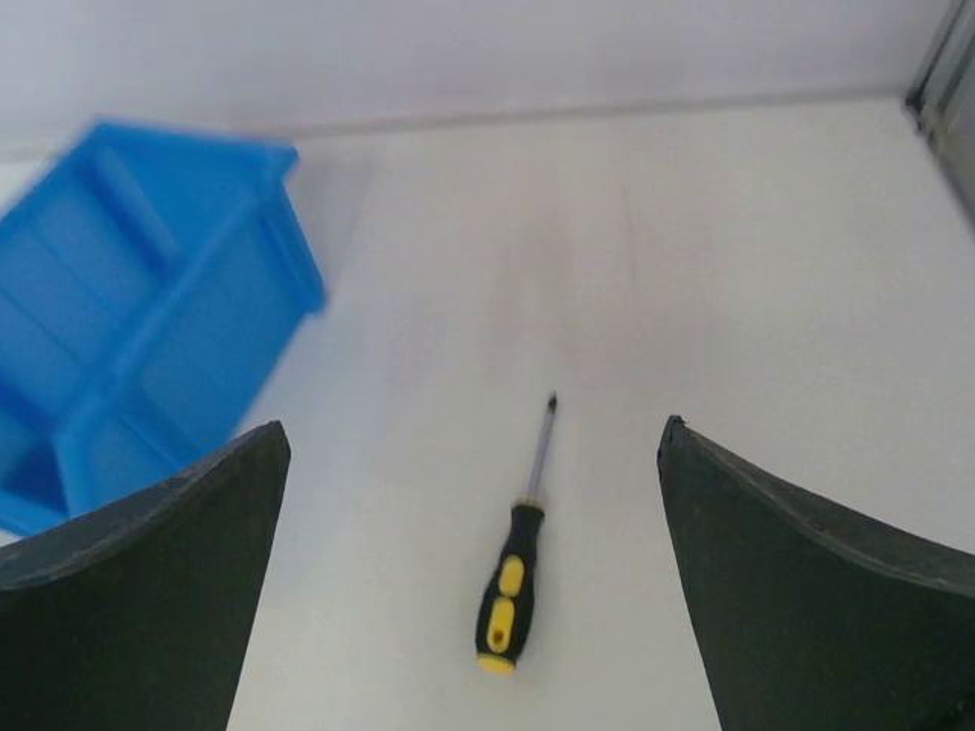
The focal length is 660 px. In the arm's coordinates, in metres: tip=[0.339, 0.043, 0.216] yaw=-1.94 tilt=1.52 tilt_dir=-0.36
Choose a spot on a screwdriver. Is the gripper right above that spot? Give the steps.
Screwdriver: at (506, 612)
Where the gripper would land: (526, 640)
Gap right in the picture ≈ -0.008 m
Gap up in the picture ≈ 0.011 m
Picture right, in the arm's axes = (cos(yaw), sin(yaw)) = (cos(-1.94), sin(-1.94)) = (-0.361, -0.933)
Picture up, in the arm's axes = (-sin(yaw), cos(yaw)) = (0.933, -0.361)
Move = gap right · picture right + gap up · picture up = -0.008 · (-0.361, -0.933) + 0.011 · (0.933, -0.361) = (0.013, 0.003) m
New position = tip + move = (0.339, 0.043) + (0.013, 0.003) = (0.352, 0.046) m
Length of the move = √(0.013² + 0.003²) = 0.013 m
Lined up (within 0.02 m)? 0.013 < 0.02, so yes
